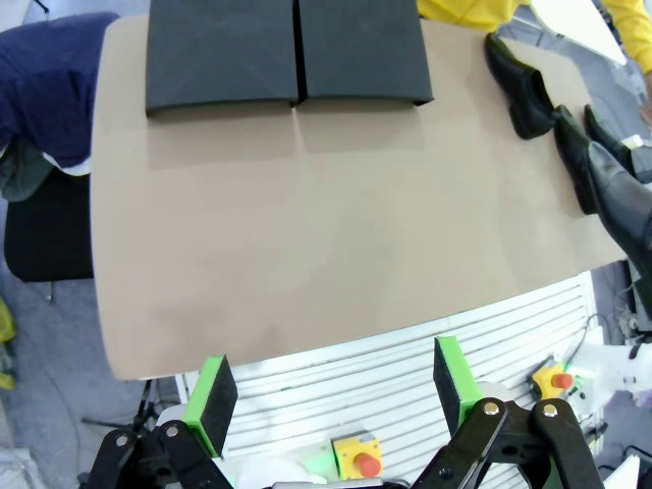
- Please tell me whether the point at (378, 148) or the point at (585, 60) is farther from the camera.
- I'd go with the point at (585, 60).
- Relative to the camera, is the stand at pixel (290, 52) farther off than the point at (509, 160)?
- no
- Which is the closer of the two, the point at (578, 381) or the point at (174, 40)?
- It looks like the point at (174, 40) is nearer.
